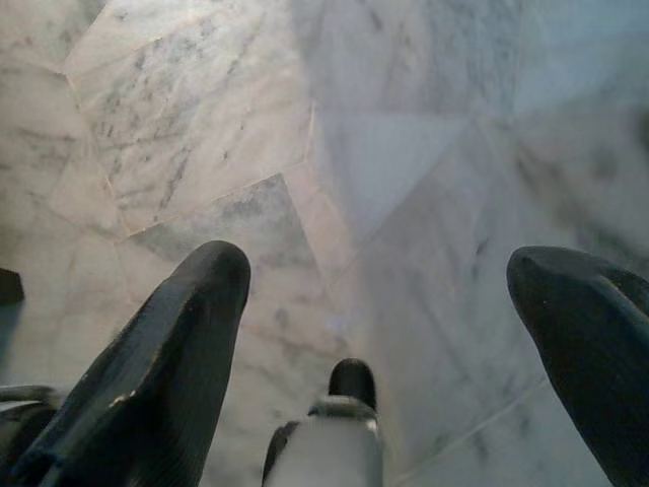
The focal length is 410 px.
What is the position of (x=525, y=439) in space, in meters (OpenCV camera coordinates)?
(0.290, 0.289, 0.593)

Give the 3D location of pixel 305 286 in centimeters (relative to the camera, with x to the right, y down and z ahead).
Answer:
(-3.1, 7.3, 64.8)

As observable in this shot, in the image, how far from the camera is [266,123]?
26.88 inches

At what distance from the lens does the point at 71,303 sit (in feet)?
2.27

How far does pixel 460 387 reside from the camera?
60.9 cm

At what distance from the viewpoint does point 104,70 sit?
73.2 cm

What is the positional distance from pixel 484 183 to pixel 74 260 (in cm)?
69.1

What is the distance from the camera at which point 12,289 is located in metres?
0.68

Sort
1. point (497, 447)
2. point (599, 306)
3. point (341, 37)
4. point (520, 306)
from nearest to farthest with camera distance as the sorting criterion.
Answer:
point (599, 306) → point (520, 306) → point (497, 447) → point (341, 37)

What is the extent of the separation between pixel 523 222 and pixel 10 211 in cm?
86.8

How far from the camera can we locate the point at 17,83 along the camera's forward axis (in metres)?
0.76

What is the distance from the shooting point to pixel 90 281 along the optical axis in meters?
0.69

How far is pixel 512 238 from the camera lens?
61.8 centimetres

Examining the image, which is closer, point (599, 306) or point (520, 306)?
point (599, 306)

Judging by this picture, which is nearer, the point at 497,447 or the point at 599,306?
the point at 599,306

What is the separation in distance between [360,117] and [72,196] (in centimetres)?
51.8

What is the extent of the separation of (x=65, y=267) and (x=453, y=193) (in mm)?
661

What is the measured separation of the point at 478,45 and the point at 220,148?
45.1 cm

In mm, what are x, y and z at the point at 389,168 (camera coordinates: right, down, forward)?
(102, -113, 649)

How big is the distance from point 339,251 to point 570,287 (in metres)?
0.57

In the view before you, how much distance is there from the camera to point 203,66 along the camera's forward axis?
2.323 ft

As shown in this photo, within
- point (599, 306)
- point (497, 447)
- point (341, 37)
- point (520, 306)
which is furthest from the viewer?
point (341, 37)

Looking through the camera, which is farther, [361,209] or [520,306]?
[361,209]
